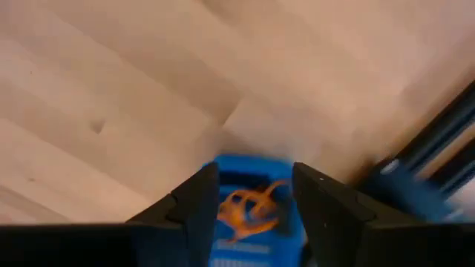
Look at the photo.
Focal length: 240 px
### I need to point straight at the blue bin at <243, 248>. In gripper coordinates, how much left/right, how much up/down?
Left 0.1 inches and down 8.0 inches.

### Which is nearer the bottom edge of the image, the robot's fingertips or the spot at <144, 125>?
The robot's fingertips.

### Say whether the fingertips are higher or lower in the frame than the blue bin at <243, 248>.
Higher.

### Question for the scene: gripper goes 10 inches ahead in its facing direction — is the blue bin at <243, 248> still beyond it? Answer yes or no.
No.

